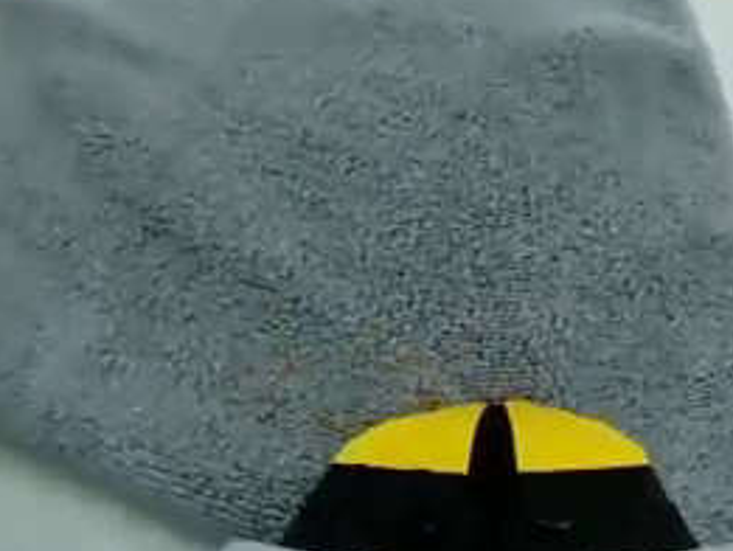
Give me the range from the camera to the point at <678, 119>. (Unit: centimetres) 16.3 centimetres.
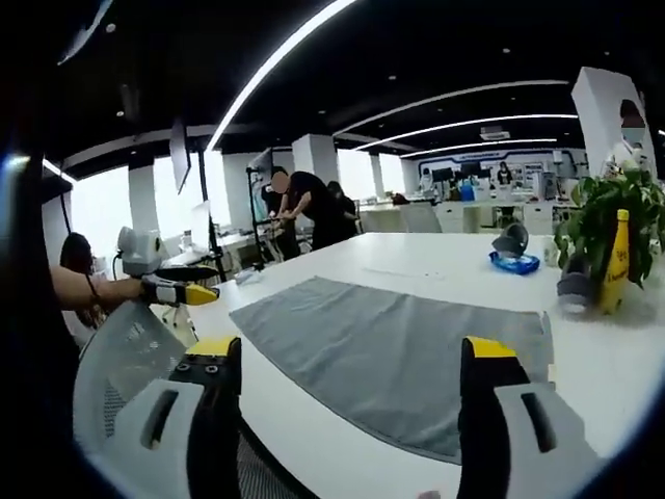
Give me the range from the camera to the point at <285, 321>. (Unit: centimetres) 47.6 centimetres.
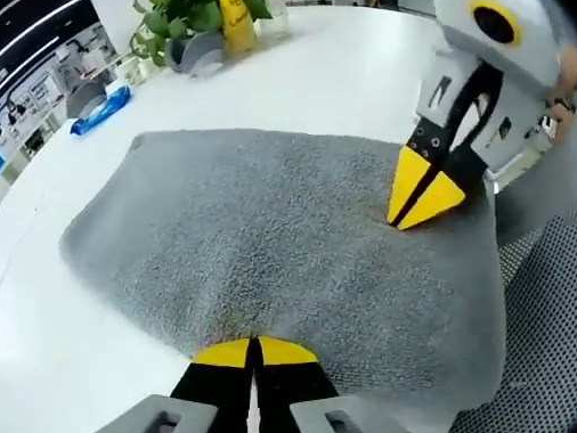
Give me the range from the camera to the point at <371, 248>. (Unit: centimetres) 13.6 centimetres.
